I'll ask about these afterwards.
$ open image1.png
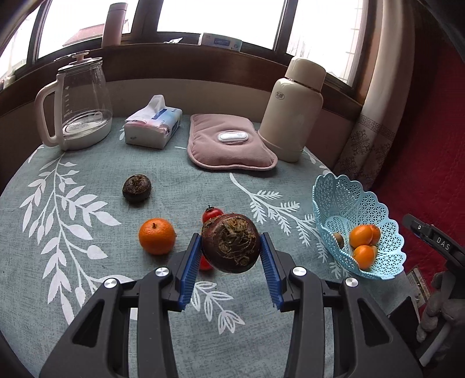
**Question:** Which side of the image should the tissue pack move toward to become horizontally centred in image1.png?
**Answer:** right

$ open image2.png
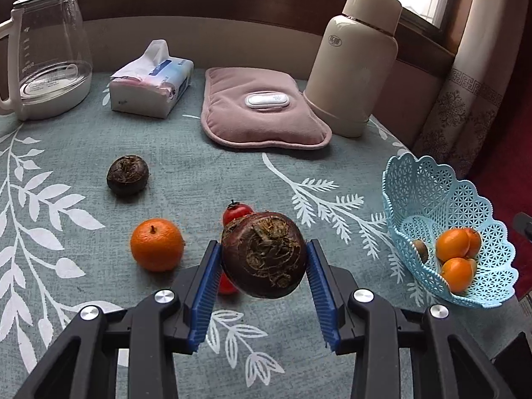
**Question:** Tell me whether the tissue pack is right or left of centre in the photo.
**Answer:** left

